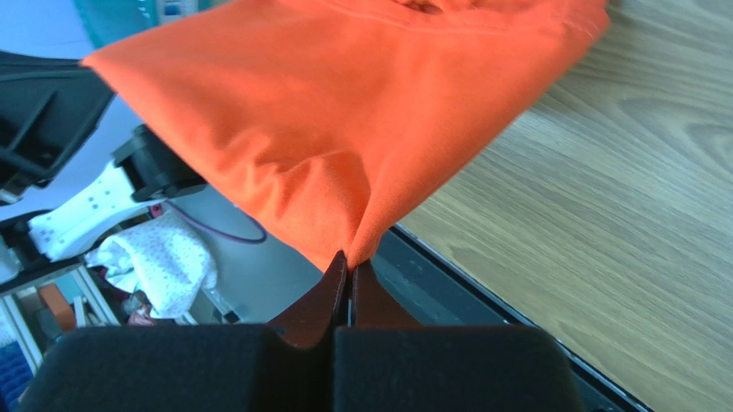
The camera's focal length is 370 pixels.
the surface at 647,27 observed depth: 196 mm.
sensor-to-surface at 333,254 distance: 151 mm.
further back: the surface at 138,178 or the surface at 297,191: The surface at 138,178.
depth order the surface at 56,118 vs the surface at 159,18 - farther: The surface at 159,18.
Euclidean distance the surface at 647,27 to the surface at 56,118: 333 mm.
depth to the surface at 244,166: 178 mm.
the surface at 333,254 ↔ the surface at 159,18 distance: 391 mm.
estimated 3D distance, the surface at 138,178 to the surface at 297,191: 362 mm.
